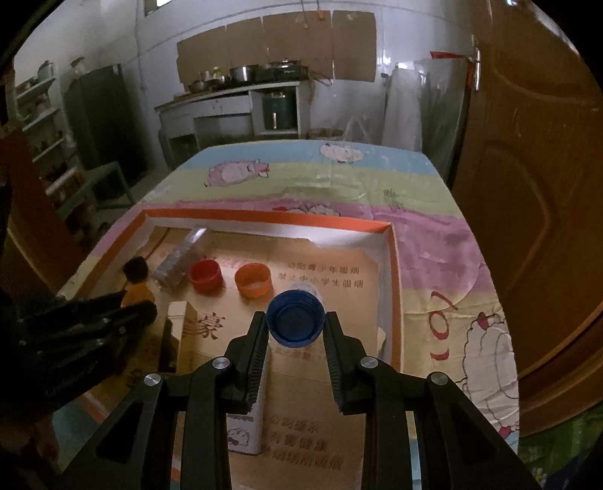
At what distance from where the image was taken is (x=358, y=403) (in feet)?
0.21

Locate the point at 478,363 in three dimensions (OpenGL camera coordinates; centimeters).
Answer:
(14.3, -8.3, -12.9)

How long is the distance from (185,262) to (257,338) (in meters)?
0.14

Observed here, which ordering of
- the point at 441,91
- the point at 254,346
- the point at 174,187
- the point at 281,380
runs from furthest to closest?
the point at 441,91 > the point at 174,187 > the point at 281,380 > the point at 254,346

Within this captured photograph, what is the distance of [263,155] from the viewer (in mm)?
422

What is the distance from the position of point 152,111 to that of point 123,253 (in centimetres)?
262.1

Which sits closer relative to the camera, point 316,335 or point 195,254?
point 316,335

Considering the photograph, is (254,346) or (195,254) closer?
(254,346)

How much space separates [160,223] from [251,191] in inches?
5.30

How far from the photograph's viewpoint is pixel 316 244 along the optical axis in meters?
0.23

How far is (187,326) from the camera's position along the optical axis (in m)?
0.15

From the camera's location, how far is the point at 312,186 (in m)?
0.32

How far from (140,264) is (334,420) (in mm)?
229

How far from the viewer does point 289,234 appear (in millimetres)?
228

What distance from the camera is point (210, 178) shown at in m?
0.37

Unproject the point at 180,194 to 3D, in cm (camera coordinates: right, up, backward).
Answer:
(-19.2, 10.6, -34.0)

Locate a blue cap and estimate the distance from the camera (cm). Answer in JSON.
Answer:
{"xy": [296, 319], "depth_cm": 11.6}

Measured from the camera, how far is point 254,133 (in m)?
1.65
